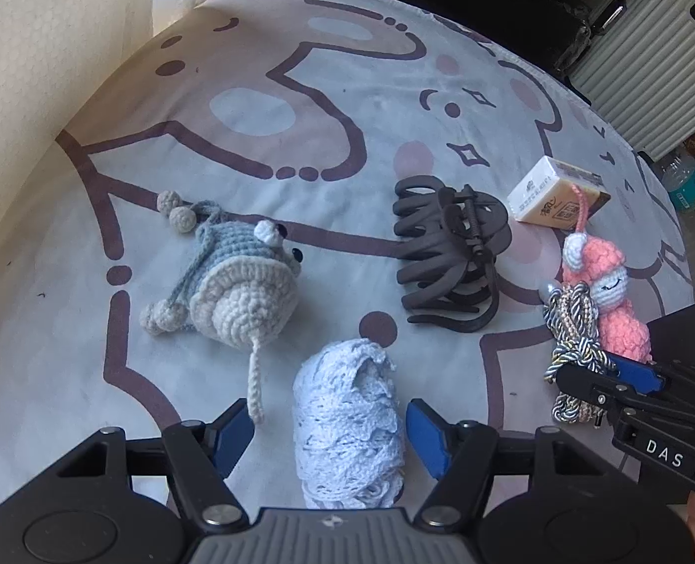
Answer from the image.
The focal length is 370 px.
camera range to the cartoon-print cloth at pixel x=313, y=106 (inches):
10.0
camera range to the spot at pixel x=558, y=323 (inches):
8.6
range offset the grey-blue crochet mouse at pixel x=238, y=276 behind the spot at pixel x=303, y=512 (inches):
3.2
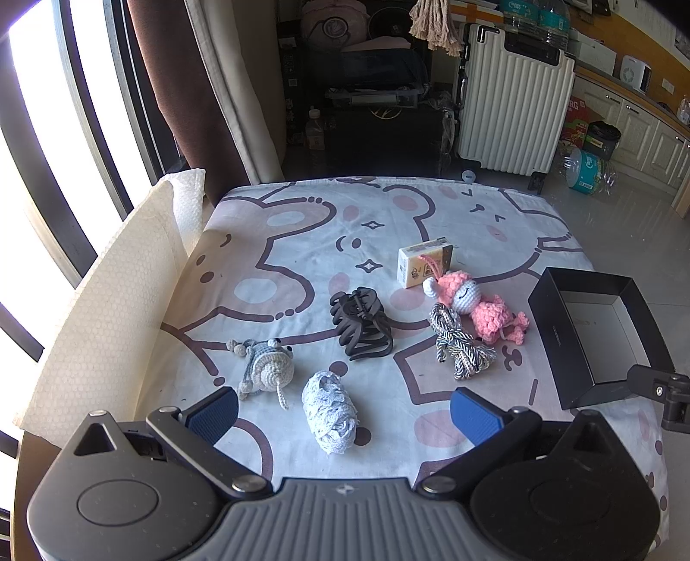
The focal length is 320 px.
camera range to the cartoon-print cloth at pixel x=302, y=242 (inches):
20.0
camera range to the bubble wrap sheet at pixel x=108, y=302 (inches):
11.9
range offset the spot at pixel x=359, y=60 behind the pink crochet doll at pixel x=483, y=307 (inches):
13.9
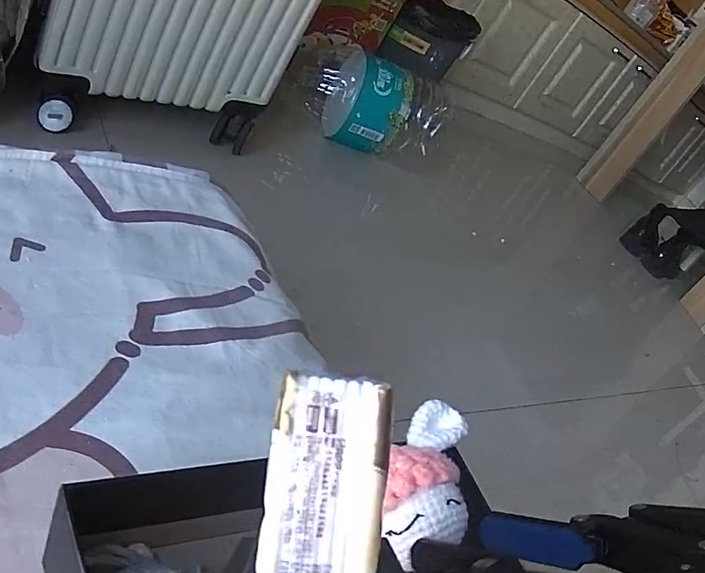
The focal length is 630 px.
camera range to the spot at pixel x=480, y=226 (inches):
47.1
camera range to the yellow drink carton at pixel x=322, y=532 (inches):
4.6
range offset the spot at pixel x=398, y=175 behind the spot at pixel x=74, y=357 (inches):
33.4
